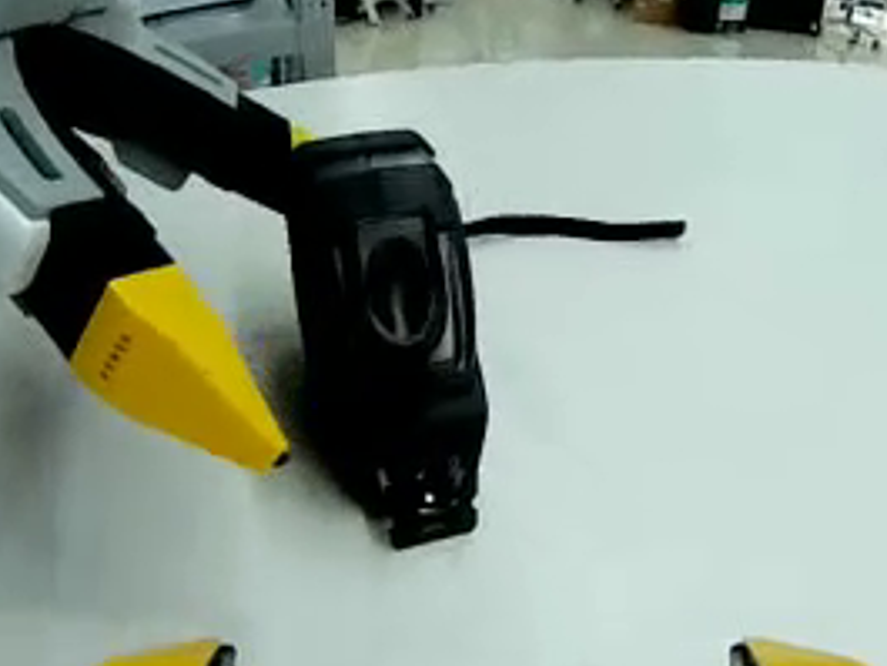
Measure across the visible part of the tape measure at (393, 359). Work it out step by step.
Real span ≈ 11.1 cm
Opposite edges: (371, 136), (411, 542)
Span in the image = sqrt((411 - 371)^2 + (542 - 136)^2) = 408 px
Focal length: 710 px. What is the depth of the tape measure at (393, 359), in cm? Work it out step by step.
Depth = focal length * real span / span in the image = 710 * 11.1 / 408 = 19.3 cm
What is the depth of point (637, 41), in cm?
387.0
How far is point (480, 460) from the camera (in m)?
0.193
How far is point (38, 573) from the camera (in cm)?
16.4
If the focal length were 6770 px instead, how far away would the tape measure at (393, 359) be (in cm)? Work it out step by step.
Depth = focal length * real span / span in the image = 6770 * 11.1 / 408 = 184.2 cm
